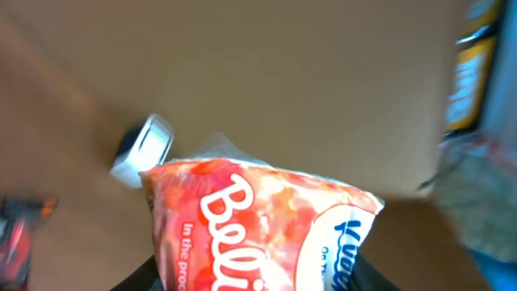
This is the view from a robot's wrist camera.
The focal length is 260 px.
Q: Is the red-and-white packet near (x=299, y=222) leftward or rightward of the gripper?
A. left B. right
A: B.
